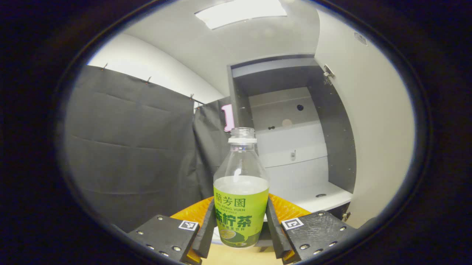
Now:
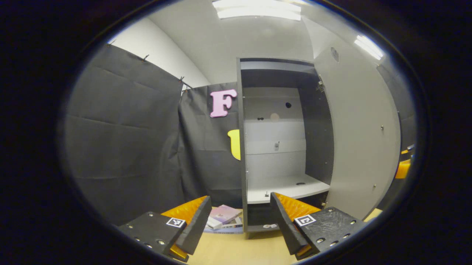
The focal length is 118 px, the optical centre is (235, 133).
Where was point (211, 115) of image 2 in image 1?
[225, 129]
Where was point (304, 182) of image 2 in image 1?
[325, 193]
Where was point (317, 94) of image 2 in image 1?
[327, 88]
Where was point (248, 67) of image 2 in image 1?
[241, 73]
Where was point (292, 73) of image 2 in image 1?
[292, 70]
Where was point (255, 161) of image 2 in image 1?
[271, 175]
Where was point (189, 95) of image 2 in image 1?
[202, 112]
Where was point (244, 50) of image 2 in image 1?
[248, 55]
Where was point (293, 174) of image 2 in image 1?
[314, 186]
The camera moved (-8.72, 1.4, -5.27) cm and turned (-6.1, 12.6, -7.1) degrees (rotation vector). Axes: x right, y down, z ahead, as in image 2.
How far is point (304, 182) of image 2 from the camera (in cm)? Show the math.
Match in image 1: (325, 193)
Lens distortion: too large to triangulate
Depth ≈ 49.8 cm
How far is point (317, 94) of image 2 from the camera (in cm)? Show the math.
Match in image 1: (327, 88)
Lens distortion: too large to triangulate
Depth ≈ 46.3 cm
